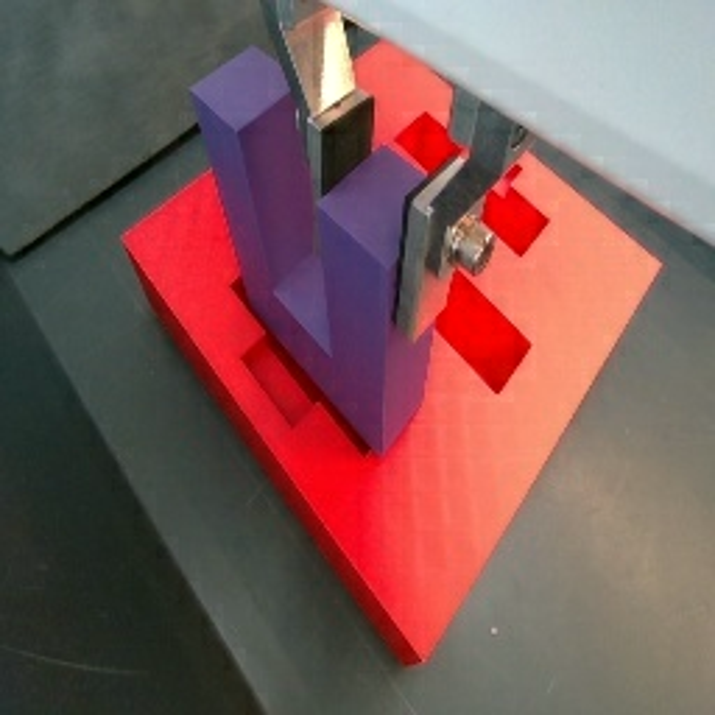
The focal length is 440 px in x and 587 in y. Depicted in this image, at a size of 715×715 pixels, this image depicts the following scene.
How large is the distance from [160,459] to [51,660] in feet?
0.406

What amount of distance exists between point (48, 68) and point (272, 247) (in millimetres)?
231

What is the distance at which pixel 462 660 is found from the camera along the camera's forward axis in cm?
22.3

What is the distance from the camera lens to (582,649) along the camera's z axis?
9.00 inches

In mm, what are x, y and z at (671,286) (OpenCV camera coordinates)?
(244, -42, 327)

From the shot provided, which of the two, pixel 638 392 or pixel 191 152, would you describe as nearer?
pixel 638 392

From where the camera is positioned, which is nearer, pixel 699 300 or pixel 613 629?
pixel 613 629

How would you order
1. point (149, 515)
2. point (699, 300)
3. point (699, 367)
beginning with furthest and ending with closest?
point (699, 300) > point (699, 367) > point (149, 515)

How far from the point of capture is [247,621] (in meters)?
0.224

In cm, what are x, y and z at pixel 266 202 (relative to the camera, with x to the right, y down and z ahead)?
(-3.4, -4.9, 18.0)

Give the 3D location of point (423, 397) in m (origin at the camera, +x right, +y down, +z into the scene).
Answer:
(0.037, 0.014, 0.221)

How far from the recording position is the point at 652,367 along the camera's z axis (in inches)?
11.76

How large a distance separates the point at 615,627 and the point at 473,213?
0.213 m

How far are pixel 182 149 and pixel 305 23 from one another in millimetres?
272

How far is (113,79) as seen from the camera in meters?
0.320

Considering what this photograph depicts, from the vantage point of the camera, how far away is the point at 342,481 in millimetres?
202

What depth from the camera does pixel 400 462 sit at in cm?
20.7

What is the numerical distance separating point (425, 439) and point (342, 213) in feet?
0.356

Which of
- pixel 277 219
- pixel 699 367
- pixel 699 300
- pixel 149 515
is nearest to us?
pixel 277 219

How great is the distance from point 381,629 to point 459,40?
19.8cm

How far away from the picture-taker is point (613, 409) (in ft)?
0.934

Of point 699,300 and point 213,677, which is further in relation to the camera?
point 699,300

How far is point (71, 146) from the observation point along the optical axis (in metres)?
0.310
